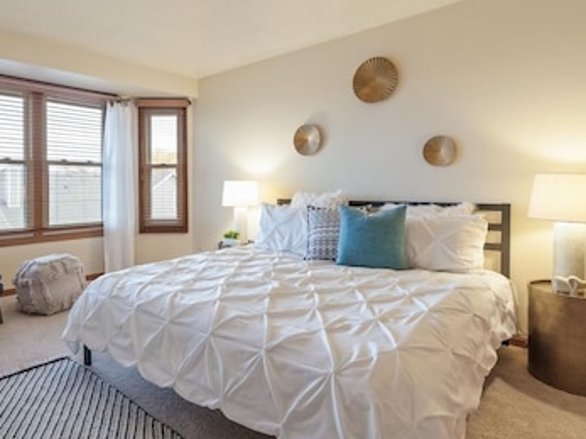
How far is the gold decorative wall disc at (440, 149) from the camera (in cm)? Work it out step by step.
Edges: (421, 151), (458, 151)
Real size ~ 29.7 cm
Size in pixels = 458 - 421 = 37 px
Focal length ~ 380 px
Distance = focal length * real size / size in pixels = 380 * 29.7 / 37 = 305.0 cm
